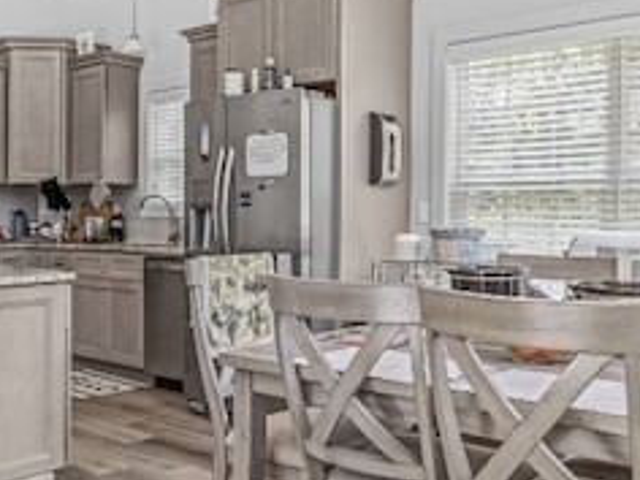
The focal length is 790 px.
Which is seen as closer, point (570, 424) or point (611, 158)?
point (570, 424)

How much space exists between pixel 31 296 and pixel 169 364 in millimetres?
2072

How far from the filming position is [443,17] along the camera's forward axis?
4.58 metres

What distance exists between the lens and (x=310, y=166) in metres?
4.42

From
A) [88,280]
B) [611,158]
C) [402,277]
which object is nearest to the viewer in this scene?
[402,277]

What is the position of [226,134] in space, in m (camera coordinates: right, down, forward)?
(-0.57, -0.65, 4.82)

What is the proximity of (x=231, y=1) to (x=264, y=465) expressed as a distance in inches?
137

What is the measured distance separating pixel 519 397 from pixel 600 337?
37 cm

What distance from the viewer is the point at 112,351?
18.3 ft

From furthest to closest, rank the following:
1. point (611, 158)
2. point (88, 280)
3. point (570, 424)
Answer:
point (88, 280), point (611, 158), point (570, 424)

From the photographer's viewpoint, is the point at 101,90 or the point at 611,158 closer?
the point at 611,158

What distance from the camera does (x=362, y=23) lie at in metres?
4.46

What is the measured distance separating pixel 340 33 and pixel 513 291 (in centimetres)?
256

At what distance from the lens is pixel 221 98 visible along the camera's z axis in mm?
4859

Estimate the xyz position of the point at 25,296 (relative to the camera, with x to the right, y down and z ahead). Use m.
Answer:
(-1.15, 0.22, 3.13)

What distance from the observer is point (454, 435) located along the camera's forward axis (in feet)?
5.57

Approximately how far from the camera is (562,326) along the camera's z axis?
4.69 feet

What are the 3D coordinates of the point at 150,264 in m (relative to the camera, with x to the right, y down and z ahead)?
(-1.14, 0.16, 5.34)

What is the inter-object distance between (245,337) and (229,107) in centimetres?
203

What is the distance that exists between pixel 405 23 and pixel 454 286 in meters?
2.77

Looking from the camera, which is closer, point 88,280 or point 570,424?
point 570,424

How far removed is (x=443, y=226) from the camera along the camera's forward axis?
183 inches

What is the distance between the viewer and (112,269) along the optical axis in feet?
18.4
